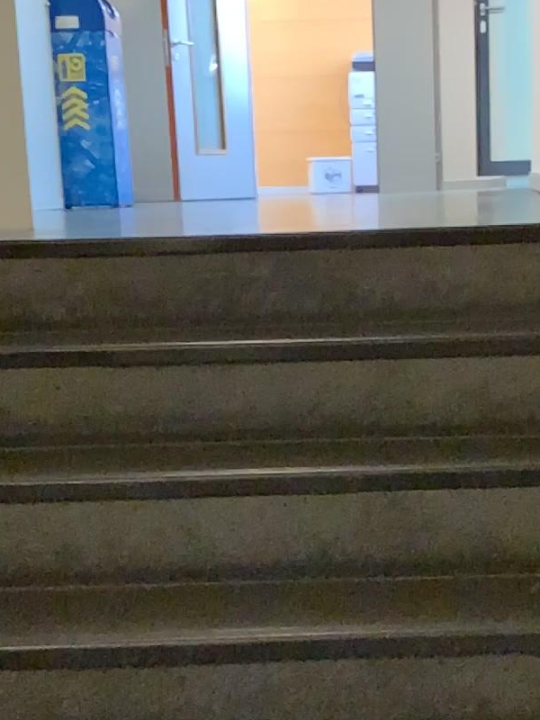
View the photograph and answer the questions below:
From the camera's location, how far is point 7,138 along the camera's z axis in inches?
132

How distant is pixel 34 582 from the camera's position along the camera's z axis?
2.14 meters

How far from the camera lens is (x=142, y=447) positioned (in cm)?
238

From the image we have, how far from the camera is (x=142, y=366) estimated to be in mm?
2476

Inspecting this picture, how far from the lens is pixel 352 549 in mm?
2149

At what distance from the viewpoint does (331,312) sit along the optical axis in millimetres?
2572

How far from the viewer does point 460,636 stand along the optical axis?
190 cm

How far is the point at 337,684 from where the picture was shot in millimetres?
1884
